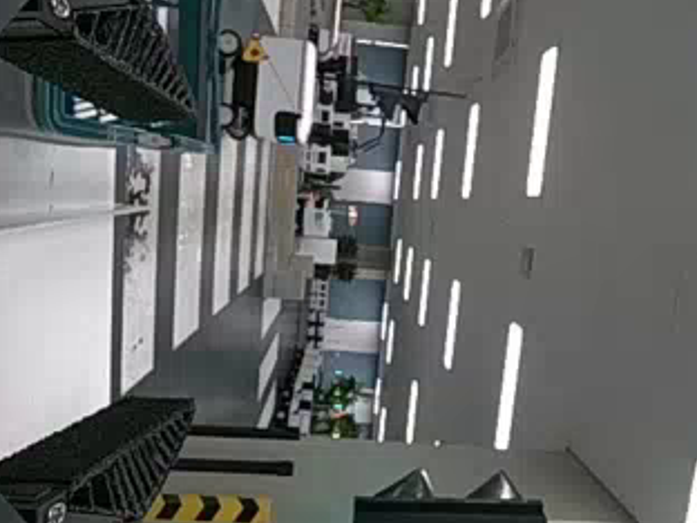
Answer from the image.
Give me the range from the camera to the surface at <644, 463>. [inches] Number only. 94.9
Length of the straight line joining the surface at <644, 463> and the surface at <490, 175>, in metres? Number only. 3.753
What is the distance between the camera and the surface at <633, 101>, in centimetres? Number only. 277.8
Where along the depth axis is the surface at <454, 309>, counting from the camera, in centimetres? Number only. 659.5
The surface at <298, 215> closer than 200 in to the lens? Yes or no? No
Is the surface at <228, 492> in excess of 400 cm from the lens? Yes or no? No
